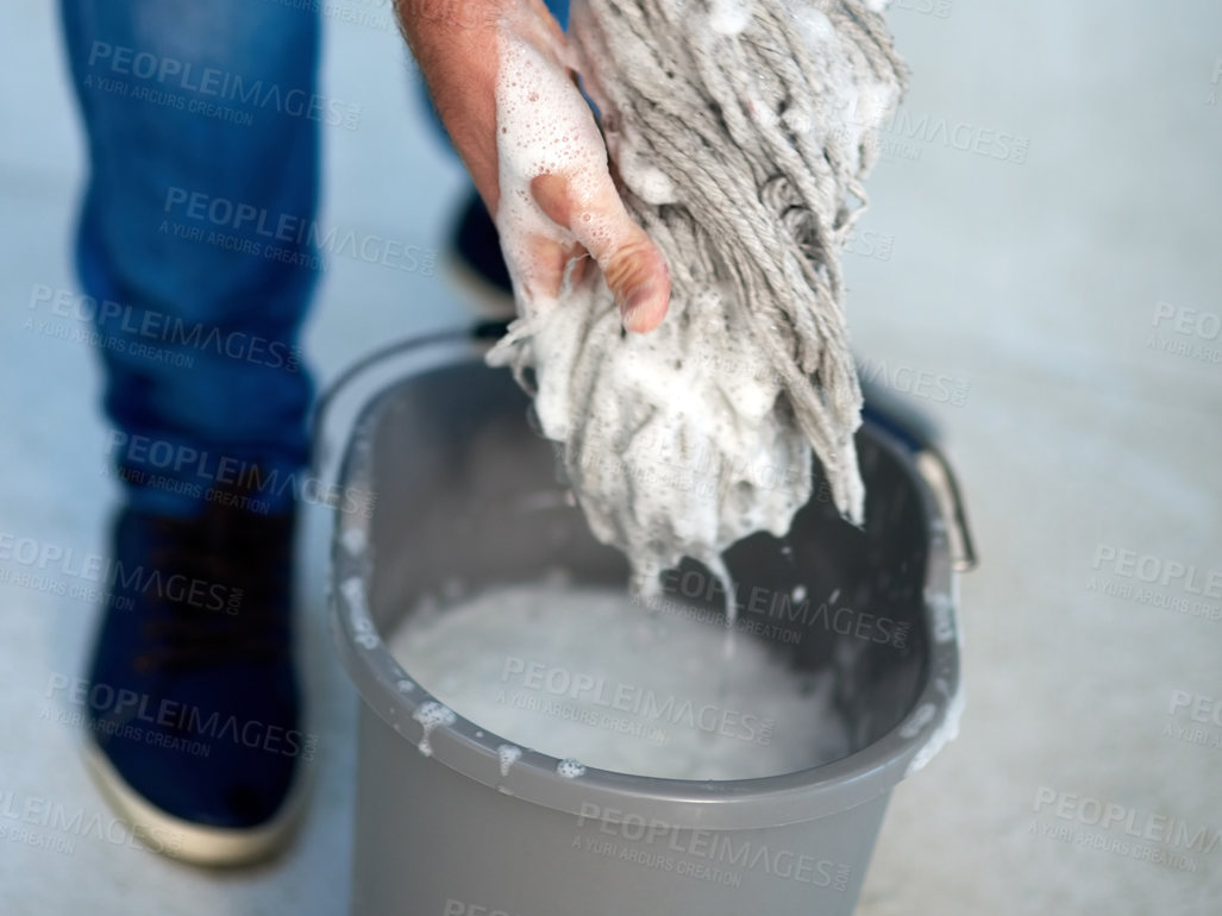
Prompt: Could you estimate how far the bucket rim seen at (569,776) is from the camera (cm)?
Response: It's roughly 95.9 centimetres from the lens.

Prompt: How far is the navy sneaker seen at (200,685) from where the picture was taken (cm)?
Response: Looks like 130.9 centimetres.

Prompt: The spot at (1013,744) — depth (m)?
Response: About 1.382 metres from the camera.

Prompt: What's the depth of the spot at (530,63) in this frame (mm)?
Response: It's about 997 millimetres away.

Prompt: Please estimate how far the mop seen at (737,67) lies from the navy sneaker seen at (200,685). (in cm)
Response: About 50.7 centimetres, straight-line.

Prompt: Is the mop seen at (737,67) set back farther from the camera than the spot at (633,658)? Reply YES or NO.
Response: NO

